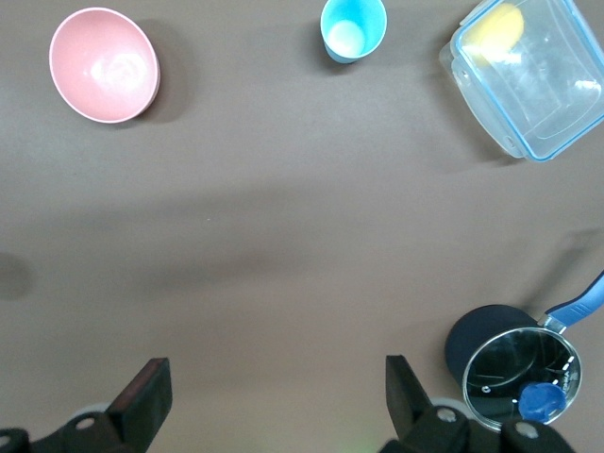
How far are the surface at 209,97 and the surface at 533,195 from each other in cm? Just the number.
50.1
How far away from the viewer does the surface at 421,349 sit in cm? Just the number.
60.8
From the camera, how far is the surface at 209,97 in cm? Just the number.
51.5
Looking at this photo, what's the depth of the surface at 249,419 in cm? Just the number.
63.9
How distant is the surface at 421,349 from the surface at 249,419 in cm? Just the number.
32.3
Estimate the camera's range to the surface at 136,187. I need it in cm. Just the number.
54.4
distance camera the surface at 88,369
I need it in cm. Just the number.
61.5
